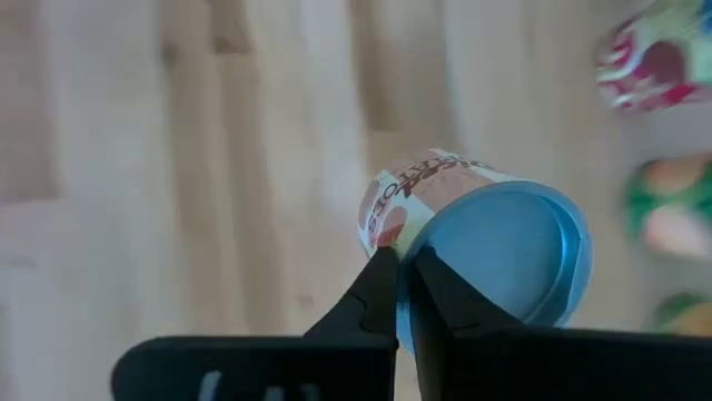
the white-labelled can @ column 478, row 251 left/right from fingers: Right by 2.9cm.
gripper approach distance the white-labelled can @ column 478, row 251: 1.1cm.
